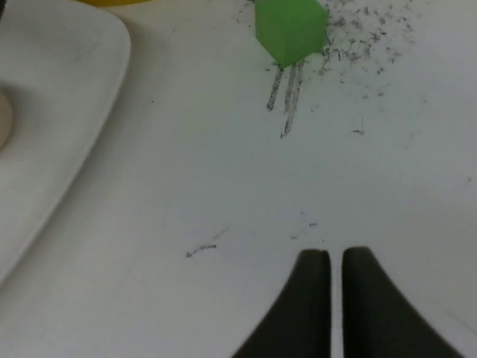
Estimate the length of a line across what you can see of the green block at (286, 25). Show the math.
Actual span ≈ 4.9 cm
Edge pixels: (259, 40), (323, 7)
Apparent span = sqrt((323 - 259)^2 + (40 - 7)^2) = 72 px
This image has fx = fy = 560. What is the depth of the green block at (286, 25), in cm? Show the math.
Distance from the camera = focal length * actual span / apparent span = 560 * 4.9 / 72 = 38.1 cm
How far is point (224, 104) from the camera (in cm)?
35.2
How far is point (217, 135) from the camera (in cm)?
33.9
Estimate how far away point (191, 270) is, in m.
0.294
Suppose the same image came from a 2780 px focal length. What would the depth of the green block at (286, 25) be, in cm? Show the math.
Distance from the camera = focal length * actual span / apparent span = 2780 * 4.9 / 72 = 189.2 cm
